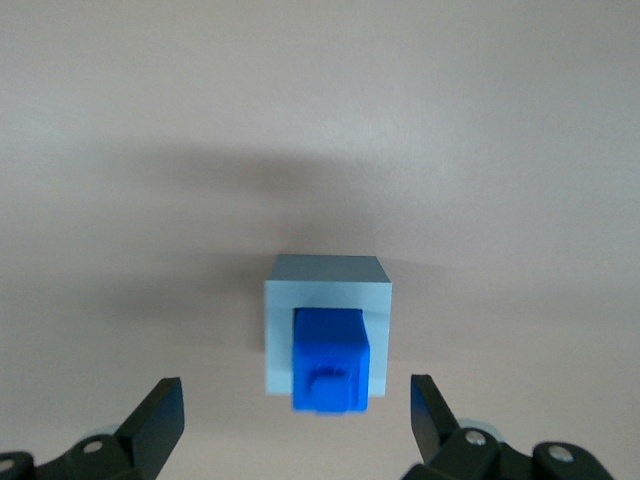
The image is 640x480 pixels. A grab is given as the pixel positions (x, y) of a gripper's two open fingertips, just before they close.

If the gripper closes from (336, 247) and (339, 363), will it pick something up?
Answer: No

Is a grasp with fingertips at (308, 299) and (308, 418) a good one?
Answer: Yes

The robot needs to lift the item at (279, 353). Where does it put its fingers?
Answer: [[264, 366], [394, 363]]

